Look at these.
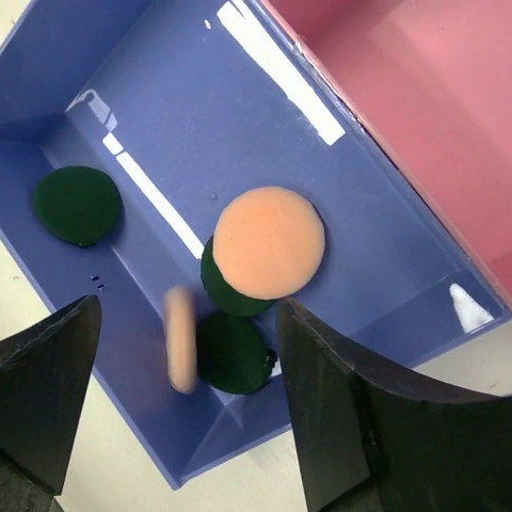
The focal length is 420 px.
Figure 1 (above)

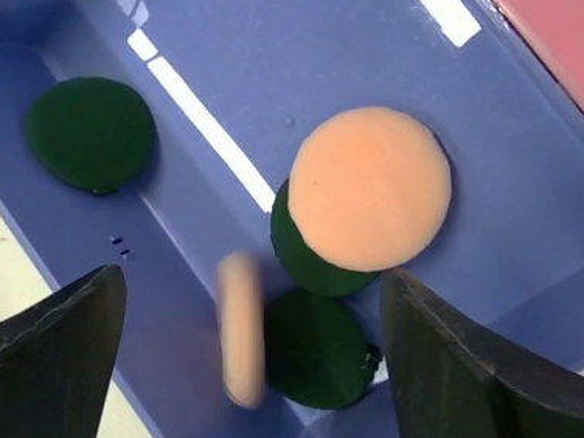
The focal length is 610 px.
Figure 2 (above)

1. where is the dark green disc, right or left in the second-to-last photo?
left
